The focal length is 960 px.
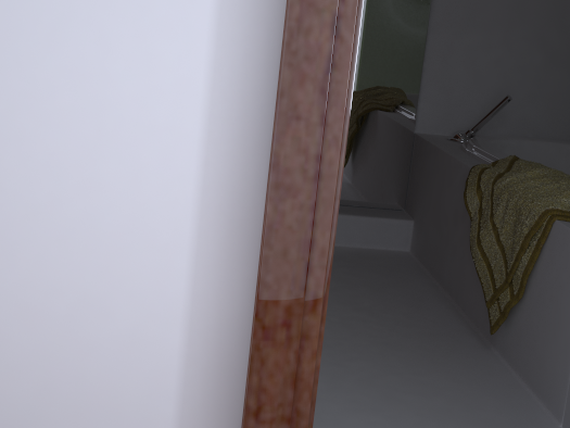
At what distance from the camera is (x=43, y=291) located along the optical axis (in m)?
1.17

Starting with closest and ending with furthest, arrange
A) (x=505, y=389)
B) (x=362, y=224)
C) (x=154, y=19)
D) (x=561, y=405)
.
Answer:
(x=154, y=19), (x=561, y=405), (x=505, y=389), (x=362, y=224)

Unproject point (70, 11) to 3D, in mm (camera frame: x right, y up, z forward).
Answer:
(-245, 231, 1102)

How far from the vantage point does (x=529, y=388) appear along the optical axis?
2.48m

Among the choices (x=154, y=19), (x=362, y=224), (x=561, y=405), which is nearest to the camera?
(x=154, y=19)

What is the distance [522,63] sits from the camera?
3868mm

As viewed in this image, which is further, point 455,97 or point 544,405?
point 455,97

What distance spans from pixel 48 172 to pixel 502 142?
2799 mm

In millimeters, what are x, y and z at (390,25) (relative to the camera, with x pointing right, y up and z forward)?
(415, 743, 3759)

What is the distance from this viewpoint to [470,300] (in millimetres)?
3008

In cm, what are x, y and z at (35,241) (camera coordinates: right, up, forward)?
(-30, -3, 116)

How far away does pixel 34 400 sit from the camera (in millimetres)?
1201

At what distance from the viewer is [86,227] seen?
1.16 meters

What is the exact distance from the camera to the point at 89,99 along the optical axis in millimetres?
1126

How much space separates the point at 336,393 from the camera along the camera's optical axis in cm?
233

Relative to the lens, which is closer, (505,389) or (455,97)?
(505,389)

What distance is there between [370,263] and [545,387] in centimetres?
126

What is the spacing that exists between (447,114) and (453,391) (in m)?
1.71

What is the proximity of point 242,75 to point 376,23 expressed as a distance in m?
2.71

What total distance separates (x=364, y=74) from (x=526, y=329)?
5.12 feet

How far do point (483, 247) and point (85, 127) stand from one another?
5.94 feet

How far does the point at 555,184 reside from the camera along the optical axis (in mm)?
2603
